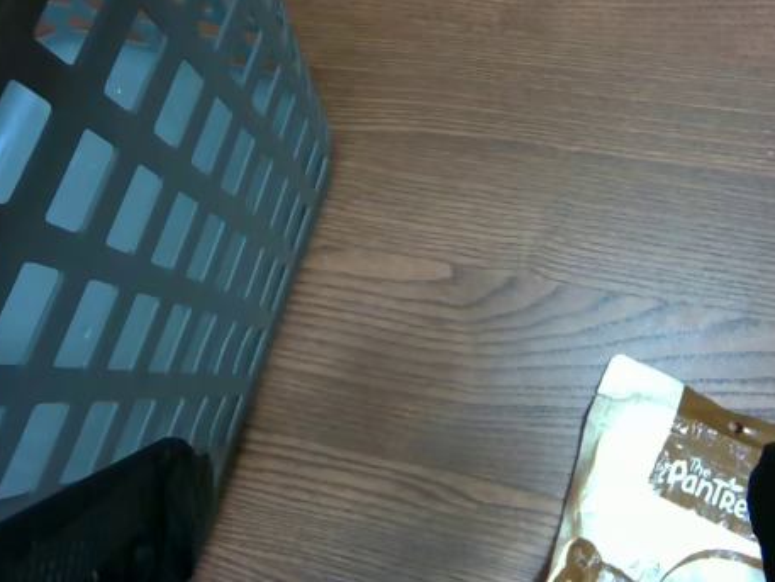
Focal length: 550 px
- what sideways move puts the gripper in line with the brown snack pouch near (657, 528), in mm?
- Right: 107 millimeters
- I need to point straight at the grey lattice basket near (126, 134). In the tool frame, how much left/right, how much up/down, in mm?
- Left: 100 millimeters, up: 39 millimeters
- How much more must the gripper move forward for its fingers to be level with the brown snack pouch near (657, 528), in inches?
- ~5.6 inches
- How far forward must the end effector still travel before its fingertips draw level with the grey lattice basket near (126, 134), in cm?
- ~9.4 centimeters
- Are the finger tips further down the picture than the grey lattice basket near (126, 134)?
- Yes
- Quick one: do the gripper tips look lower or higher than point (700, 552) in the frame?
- Higher
